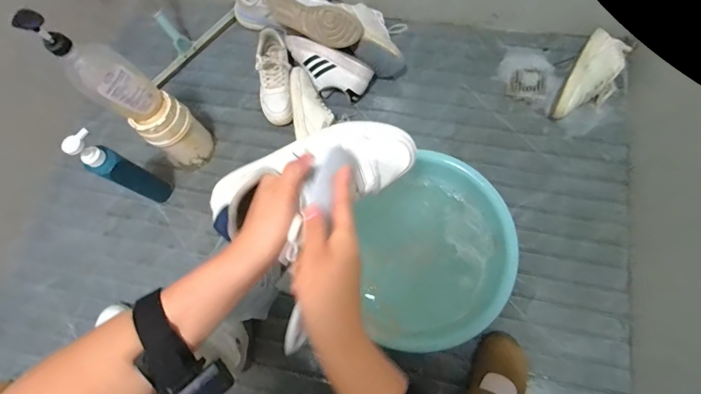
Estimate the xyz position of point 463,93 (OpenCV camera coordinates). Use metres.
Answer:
(0.294, -0.268, 0.897)

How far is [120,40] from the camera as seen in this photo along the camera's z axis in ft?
3.186

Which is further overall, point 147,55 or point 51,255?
point 147,55

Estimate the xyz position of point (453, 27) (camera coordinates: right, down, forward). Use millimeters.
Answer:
(278, -456, 930)

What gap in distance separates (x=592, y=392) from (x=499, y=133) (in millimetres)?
569

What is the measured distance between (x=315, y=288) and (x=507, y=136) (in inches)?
28.66

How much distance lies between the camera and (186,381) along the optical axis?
304mm

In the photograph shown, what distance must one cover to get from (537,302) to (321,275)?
0.626 meters

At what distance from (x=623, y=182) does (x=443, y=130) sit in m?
0.399

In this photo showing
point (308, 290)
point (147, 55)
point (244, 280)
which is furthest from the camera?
point (147, 55)

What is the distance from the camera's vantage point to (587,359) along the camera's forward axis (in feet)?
2.226

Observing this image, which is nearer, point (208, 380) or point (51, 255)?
point (208, 380)

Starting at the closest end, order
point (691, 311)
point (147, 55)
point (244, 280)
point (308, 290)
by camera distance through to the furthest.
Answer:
point (308, 290) < point (244, 280) < point (691, 311) < point (147, 55)

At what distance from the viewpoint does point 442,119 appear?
0.878 meters

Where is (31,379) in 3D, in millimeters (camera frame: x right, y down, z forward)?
(-237, 135, 257)

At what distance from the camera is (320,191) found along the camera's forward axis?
336mm

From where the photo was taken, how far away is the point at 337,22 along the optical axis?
0.832 metres

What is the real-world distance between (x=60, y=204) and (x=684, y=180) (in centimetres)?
135.5

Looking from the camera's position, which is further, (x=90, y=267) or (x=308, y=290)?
(x=90, y=267)

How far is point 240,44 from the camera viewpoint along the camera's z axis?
3.234 feet

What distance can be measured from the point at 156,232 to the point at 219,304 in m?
0.642

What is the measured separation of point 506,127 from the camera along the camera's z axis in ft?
2.787

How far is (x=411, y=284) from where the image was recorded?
0.749 m
